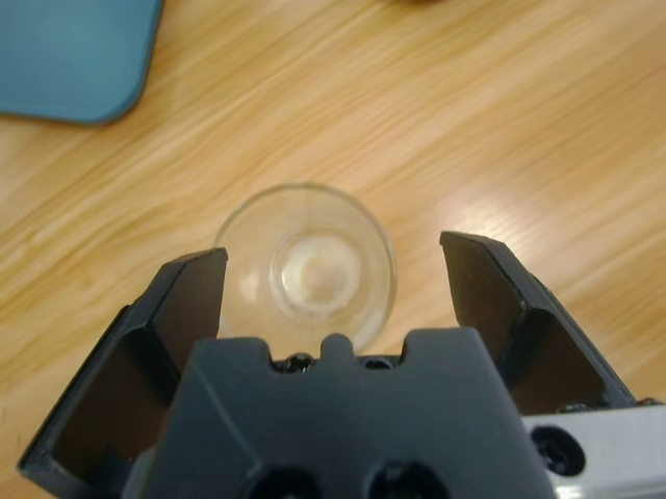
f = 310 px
lens-to-teal tray at x=73, y=52 distance ... 20.3 cm
lens-to-spot at x=362, y=128 distance ... 19.5 cm
lens-to-spot at x=457, y=72 distance ... 19.2 cm
lens-to-spot at x=432, y=51 distance ... 19.3 cm
lens-to-spot at x=90, y=306 distance ... 20.4 cm
lens-to-spot at x=489, y=94 distance ... 19.1 cm
